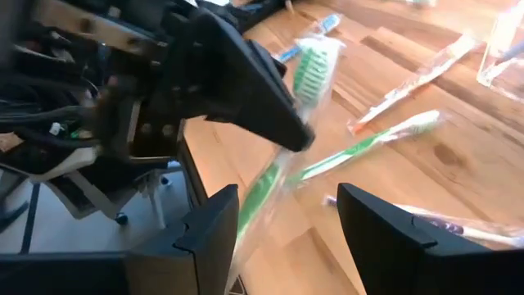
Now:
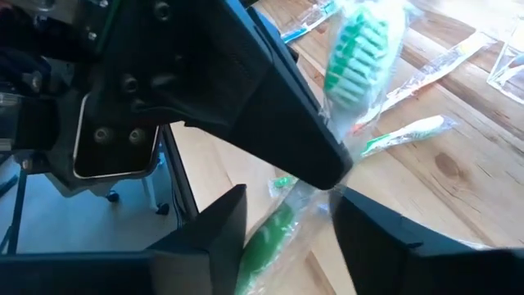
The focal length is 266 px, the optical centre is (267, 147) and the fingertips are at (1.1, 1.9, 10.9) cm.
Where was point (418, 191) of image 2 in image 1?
[420, 179]
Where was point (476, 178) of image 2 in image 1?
[473, 164]
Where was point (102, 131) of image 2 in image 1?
[146, 126]
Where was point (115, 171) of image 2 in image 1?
[155, 155]
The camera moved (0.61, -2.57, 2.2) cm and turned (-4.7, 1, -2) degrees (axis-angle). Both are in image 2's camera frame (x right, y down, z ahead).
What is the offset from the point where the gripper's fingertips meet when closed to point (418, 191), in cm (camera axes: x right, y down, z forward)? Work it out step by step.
Same point in image 1: (420, 179)
Lens distortion: small
With the camera's turn undone = (420, 179) rotated by (4.7, -1, 2) degrees = (412, 162)
Parallax in y = 162 - 191 = -29 px
Pixels from centre = 162 - 147 = 15 px
Depth = (focal length · move down - pixels from centre · move ahead) / parallax = (266 · (-2.57) - 15 · 2.2) / (-29) = (-683.62 - 33) / (-29) = -716.62 / (-29) = 24.7 cm
Right of the camera ≈ 14.2 cm
Down from the camera ≈ 4.1 cm
Offset = (right, down, depth) - fingertips = (14.2, 4.1, 24.7) - (1.1, 1.9, 10.9) = (13.1, 2.2, 13.8) cm
Would closing now pinch that exact spot? no
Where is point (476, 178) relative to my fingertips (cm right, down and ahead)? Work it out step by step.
Same point in image 1: (473, 164)
Lens distortion: small
With the camera's turn undone = (473, 164) rotated by (4.7, -1, 2) degrees = (465, 149)
Parallax in y = 149 - 178 = -29 px
Pixels from centre = 149 - 147 = 2 px
Depth = (focal length · move down - pixels from centre · move ahead) / parallax = (266 · (-2.57) - 2 · 2.2) / (-29) = (-683.62 - 4.4) / (-29) = -688.02 / (-29) = 23.7 cm
Right of the camera ≈ 18.8 cm
Down from the camera ≈ 2.8 cm
Offset = (right, down, depth) - fingertips = (18.8, 2.8, 23.7) - (1.1, 1.9, 10.9) = (17.7, 0.9, 12.8) cm
Would closing now pinch that exact spot? no
